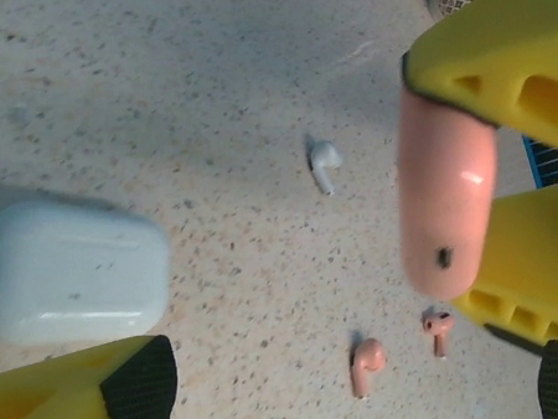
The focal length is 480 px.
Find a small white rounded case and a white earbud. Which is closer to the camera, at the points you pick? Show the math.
Small white rounded case: at (67, 273), depth ≈ 14.9 cm
White earbud: at (323, 156), depth ≈ 29.1 cm
Compare the depths: 14.9 < 29.1
Answer: small white rounded case
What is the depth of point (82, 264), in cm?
15.3
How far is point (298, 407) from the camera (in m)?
0.231
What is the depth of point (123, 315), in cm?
16.0
